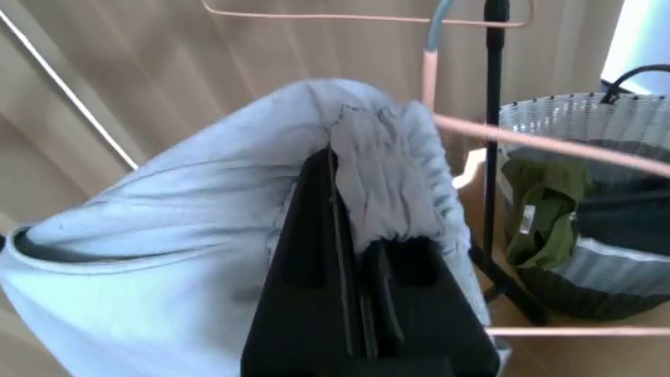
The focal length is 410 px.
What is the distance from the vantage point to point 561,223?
751 mm

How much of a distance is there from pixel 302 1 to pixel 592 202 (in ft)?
2.086

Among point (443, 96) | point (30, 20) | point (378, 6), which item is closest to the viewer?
point (30, 20)

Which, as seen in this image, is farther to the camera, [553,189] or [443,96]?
[443,96]

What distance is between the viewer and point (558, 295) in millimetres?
1023

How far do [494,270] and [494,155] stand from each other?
1.460 ft

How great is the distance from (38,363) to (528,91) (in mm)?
1609

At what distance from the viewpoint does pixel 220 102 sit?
799 mm

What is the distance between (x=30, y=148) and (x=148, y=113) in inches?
8.25

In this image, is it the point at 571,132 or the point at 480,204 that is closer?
the point at 571,132

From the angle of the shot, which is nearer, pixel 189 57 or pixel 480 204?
pixel 189 57

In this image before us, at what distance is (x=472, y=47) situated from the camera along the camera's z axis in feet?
3.429

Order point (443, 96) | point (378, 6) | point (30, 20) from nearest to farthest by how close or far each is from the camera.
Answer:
point (30, 20) → point (378, 6) → point (443, 96)

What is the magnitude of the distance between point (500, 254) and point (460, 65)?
21.33 inches

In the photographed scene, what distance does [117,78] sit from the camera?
681mm

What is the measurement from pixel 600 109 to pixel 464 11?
1.228 ft

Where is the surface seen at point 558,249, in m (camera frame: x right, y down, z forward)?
(0.418, 0.114, 0.788)

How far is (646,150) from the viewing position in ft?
3.169

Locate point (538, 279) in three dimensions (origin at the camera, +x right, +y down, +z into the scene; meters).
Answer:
(0.506, 0.228, 1.049)

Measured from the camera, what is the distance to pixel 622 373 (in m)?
0.967

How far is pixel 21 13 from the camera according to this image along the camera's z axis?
0.546 m

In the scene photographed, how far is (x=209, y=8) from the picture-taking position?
0.680m

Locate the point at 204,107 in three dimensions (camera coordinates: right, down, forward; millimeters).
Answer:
(-260, -161, 792)
